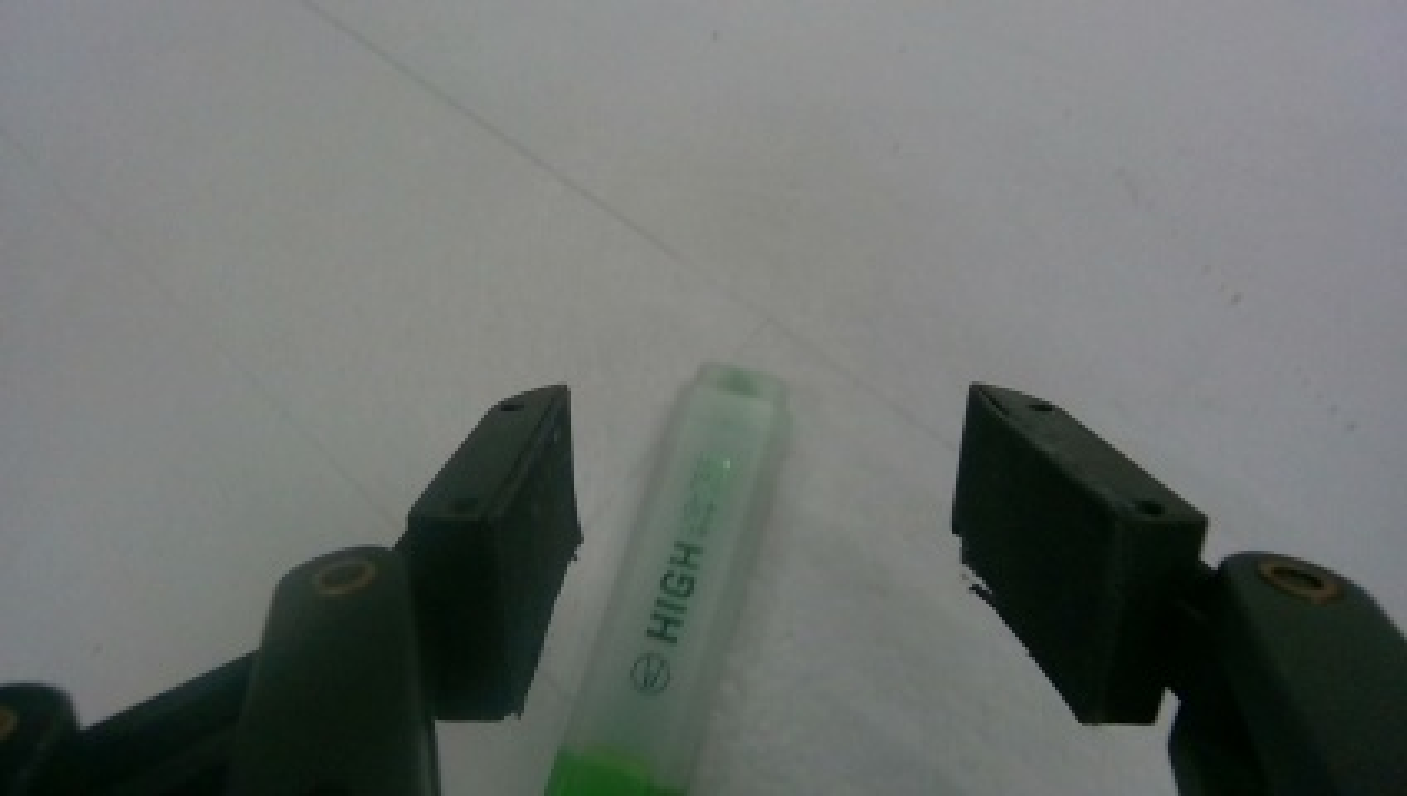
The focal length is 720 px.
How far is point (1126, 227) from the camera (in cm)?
17.5
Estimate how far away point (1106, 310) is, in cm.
16.7
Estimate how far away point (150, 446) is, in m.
0.172
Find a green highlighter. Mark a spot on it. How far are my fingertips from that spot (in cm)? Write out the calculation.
Where the fingertips would meet: pixel (758, 453), depth ≈ 11.2 cm
Green highlighter: pixel (628, 754), depth ≈ 12.7 cm
Ahead = object depth − fingertip depth = 12.7 − 11.2 = 1.5 cm
Right of the fingertips ≈ -2.2 cm
Down from the fingertips ≈ 5.5 cm
Straight-line distance = √(ahead² + right² + down²) = √(1.5² + (-2.2)² + 5.5²) = 6.1 cm
